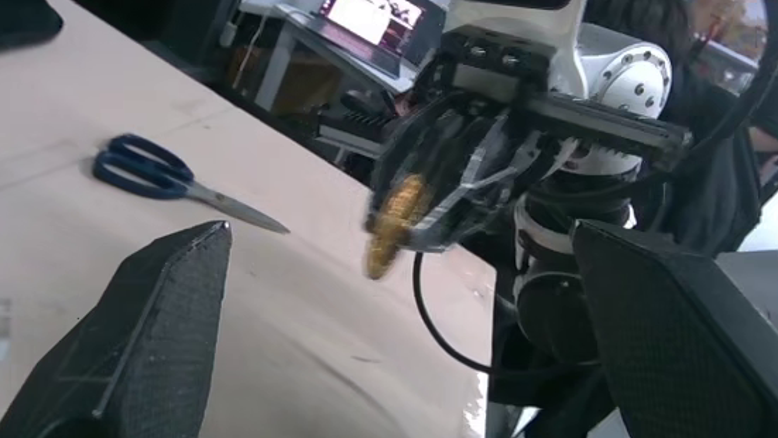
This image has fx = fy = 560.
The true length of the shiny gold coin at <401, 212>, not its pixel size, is 2.4 centimetres.
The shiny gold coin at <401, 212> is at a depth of 12.2 centimetres.
